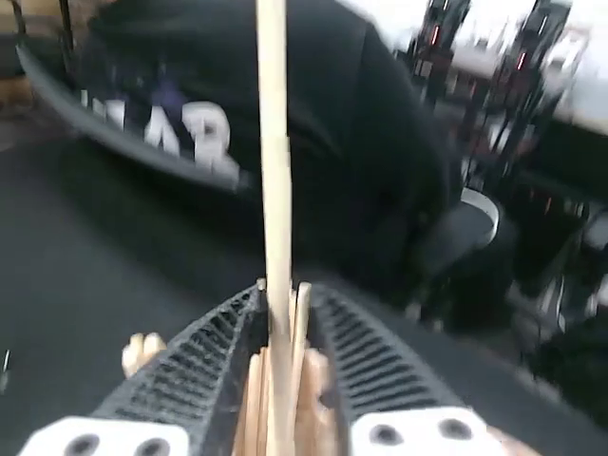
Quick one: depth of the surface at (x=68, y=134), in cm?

56.5 cm, roughly.

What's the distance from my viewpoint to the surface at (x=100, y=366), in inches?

It's about 12.9 in away.

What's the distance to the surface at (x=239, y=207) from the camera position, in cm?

That's 46.7 cm.

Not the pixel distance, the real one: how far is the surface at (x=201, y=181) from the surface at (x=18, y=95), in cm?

Approximately 204.9 cm.

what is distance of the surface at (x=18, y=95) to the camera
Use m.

2.012 m, roughly.

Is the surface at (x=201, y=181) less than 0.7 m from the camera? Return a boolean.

True

